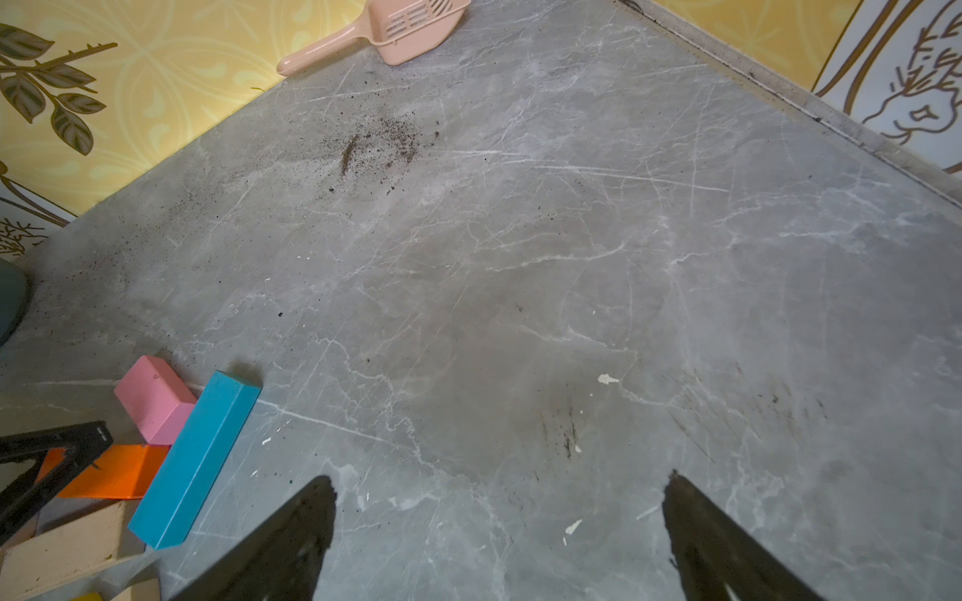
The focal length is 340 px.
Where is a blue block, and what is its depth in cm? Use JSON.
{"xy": [168, 510], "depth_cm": 19.6}
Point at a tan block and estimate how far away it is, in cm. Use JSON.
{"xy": [91, 543], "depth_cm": 20.2}
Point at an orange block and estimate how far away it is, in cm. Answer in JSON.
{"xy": [122, 472], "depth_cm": 21.3}
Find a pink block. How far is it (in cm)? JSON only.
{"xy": [155, 397], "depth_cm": 22.7}
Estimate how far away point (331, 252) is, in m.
0.26
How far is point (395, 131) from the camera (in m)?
0.29
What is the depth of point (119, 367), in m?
0.27
